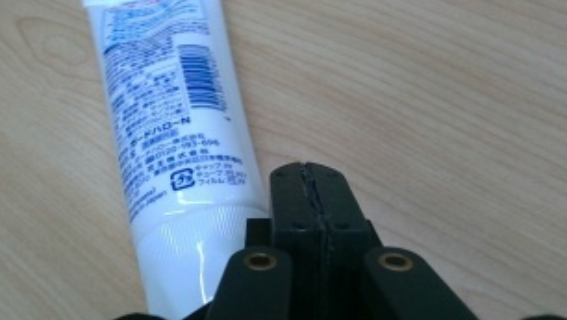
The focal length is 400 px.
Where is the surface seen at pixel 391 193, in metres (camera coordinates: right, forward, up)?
(0.037, 0.140, -0.012)

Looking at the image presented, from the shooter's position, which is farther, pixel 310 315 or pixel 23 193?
pixel 23 193

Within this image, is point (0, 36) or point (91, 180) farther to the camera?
point (0, 36)

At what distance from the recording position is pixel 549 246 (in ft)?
0.428

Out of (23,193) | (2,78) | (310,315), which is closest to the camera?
(310,315)

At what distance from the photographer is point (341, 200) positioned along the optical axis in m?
0.089

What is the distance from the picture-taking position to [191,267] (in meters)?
0.098

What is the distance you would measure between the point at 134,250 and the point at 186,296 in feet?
0.153

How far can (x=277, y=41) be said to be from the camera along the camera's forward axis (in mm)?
170

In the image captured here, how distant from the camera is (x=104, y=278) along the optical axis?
0.130m

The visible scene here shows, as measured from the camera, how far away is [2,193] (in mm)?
145

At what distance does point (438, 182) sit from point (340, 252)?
0.254ft

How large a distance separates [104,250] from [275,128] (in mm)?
74

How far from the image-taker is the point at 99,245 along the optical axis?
135 mm

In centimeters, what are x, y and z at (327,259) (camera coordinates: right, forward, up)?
(0.8, 7.7, -1.9)

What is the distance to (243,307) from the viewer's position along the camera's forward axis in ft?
0.195

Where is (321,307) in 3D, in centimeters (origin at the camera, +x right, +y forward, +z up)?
(0.7, 7.8, -2.9)

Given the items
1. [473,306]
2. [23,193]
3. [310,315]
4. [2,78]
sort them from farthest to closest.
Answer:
[2,78] > [23,193] > [473,306] > [310,315]

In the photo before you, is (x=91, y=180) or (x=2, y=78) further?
(x=2, y=78)

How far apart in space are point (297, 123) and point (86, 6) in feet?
0.360

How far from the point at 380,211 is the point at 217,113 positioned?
66 mm

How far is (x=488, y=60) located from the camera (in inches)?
6.39

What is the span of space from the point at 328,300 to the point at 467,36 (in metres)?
0.136
